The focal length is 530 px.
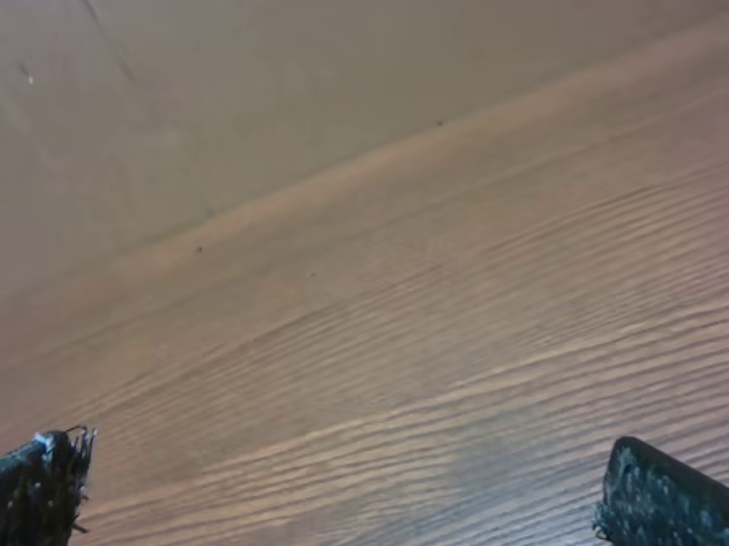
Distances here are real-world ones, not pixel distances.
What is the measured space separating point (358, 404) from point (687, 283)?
217 millimetres

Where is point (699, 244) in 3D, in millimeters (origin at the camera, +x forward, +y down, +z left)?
(341, -18, -216)

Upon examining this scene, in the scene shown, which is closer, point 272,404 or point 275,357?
point 272,404

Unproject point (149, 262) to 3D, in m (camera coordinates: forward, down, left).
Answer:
(0.617, -0.013, 0.256)

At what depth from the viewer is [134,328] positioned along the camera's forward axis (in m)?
0.512

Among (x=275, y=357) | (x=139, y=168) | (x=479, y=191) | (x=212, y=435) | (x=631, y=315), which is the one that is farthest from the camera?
(x=139, y=168)

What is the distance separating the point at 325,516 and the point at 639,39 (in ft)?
1.982

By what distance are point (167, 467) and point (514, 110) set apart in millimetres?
486

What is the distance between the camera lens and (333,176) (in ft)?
2.007

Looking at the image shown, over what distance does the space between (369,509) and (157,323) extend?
311 millimetres

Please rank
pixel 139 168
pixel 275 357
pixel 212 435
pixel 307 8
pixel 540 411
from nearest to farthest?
pixel 540 411, pixel 212 435, pixel 275 357, pixel 307 8, pixel 139 168

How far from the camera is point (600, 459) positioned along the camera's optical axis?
0.261 meters

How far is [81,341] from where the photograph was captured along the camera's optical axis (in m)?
0.530

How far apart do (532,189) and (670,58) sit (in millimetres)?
243

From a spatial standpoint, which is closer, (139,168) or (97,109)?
(97,109)

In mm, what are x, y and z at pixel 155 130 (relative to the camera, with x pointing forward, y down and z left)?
(590, -163, 238)

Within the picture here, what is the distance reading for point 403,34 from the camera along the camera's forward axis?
56.4 centimetres

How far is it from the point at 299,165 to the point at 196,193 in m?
0.132

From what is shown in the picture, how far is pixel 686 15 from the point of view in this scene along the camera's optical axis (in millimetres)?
587

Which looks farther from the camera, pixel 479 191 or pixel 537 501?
pixel 479 191

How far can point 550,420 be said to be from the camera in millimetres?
286

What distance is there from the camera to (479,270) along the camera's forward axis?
397mm

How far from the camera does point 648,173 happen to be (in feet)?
1.357
